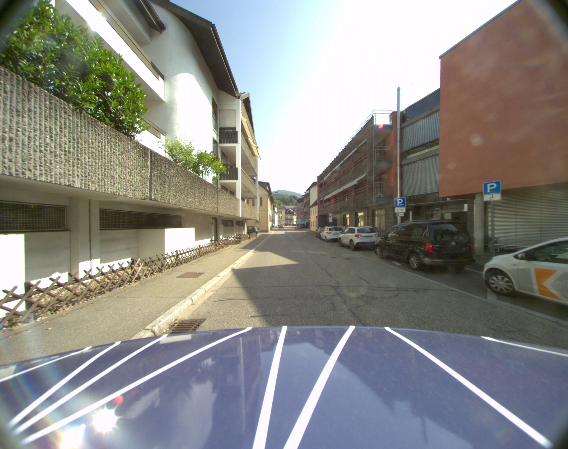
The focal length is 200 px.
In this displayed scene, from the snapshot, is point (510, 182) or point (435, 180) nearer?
point (510, 182)

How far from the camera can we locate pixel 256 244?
17086 millimetres

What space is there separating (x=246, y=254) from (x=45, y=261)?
24.3 ft

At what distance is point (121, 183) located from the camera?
4.27 m

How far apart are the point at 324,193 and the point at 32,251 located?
103 feet

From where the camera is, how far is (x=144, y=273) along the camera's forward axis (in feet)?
17.3

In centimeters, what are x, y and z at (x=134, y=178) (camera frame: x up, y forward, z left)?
(111, 464, 350)

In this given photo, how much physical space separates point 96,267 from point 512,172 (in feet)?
49.4

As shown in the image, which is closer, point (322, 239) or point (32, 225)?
point (32, 225)

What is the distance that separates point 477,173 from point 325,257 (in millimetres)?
8038

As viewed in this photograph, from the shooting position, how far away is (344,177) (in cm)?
2298

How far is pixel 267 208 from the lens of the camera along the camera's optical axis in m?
40.0

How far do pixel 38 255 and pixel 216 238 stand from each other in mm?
10825

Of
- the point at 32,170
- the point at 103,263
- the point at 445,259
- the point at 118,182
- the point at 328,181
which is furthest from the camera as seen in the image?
the point at 328,181

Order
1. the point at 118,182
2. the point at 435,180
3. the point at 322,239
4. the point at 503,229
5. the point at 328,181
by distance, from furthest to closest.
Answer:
the point at 328,181
the point at 322,239
the point at 435,180
the point at 503,229
the point at 118,182

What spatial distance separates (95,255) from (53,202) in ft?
5.40

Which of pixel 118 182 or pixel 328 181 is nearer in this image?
pixel 118 182

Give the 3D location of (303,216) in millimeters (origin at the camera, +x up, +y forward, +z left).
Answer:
(4002, 77890, -7108)

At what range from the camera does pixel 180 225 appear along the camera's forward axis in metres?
10.1

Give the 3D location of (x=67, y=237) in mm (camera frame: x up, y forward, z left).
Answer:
(-270, 4753, 5191)

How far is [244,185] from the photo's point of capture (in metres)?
16.8

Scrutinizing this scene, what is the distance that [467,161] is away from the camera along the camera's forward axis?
9613mm

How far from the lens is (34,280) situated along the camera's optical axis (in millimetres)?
4121
